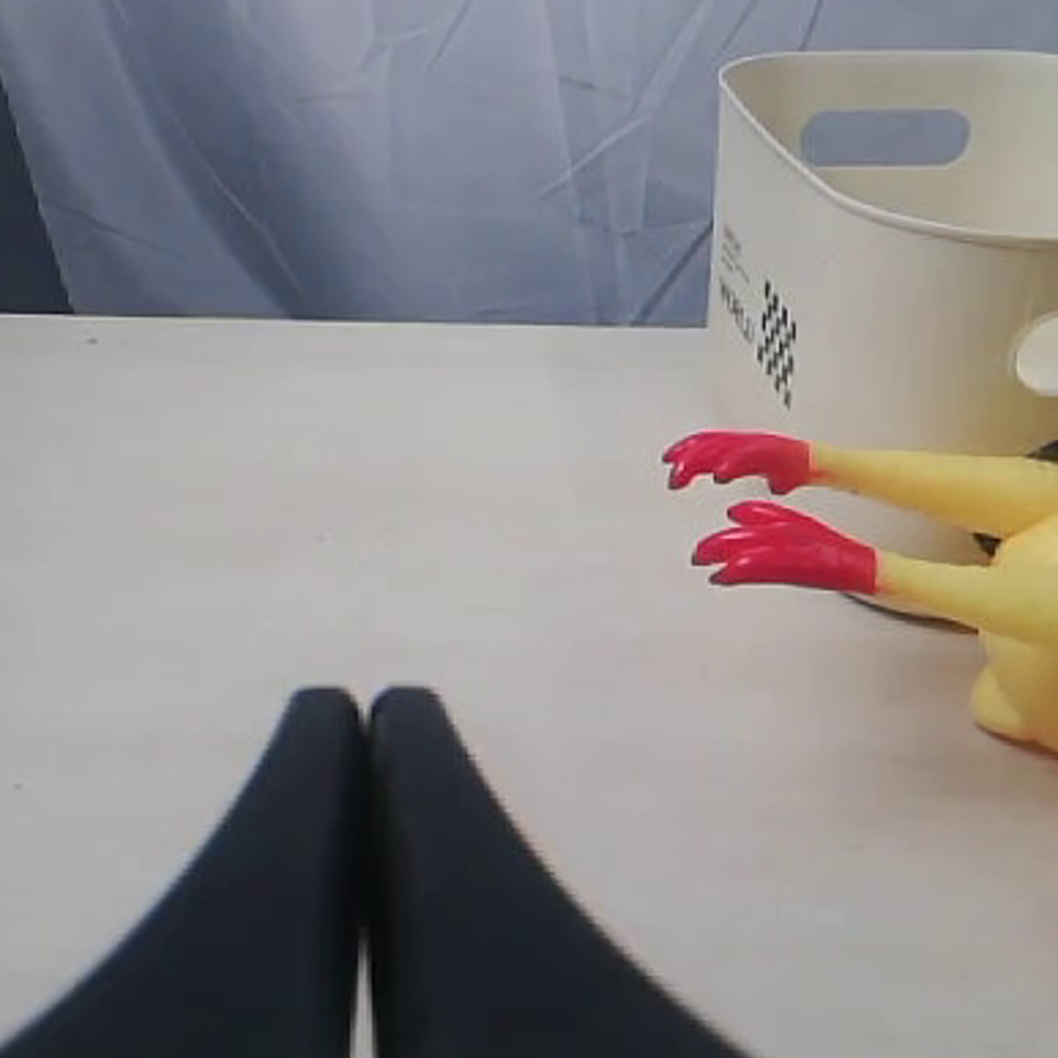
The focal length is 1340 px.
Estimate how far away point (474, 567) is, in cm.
49.9
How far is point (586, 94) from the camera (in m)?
0.800
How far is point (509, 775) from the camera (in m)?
0.401
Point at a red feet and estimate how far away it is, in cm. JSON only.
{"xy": [780, 457], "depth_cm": 39.1}
